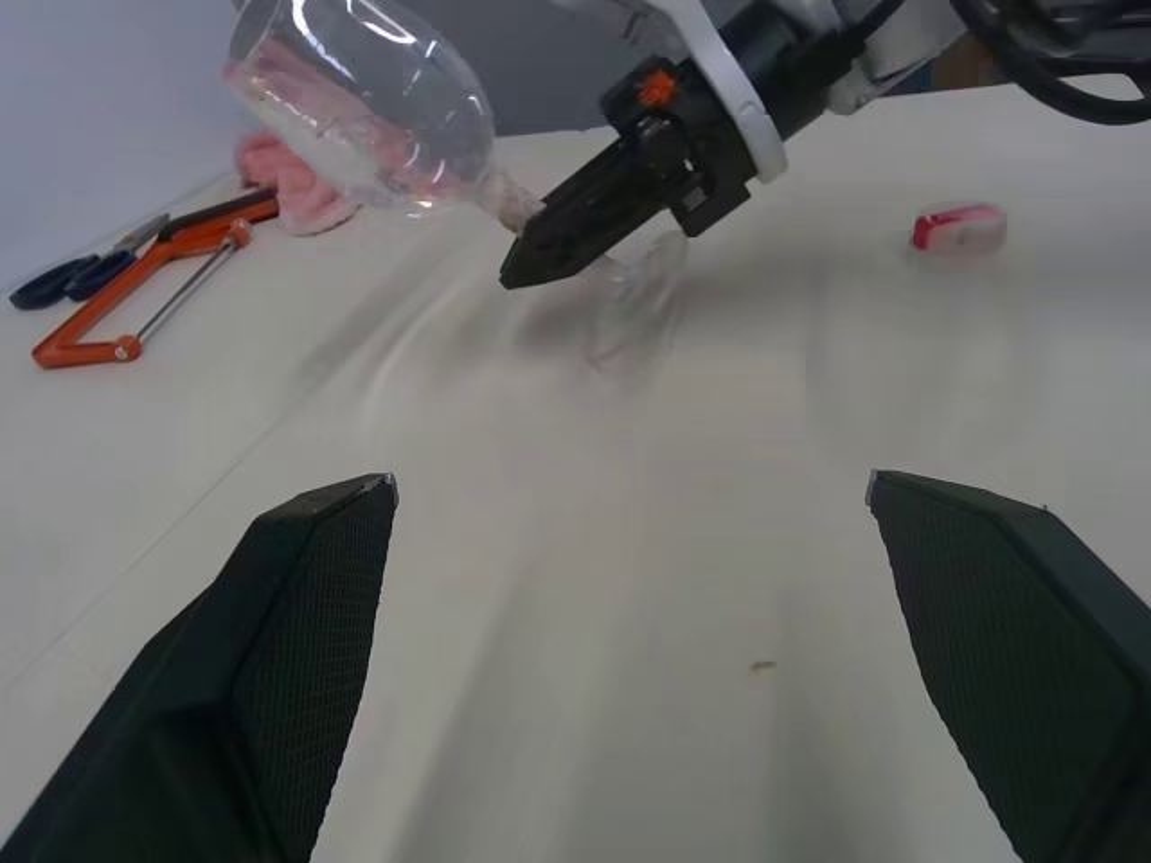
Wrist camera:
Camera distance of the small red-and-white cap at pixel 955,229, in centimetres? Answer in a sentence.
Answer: The camera is separated from the small red-and-white cap at pixel 955,229 by 32.6 cm.
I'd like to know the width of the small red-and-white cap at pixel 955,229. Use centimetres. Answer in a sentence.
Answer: The span of the small red-and-white cap at pixel 955,229 from edge to edge is 2.3 cm.
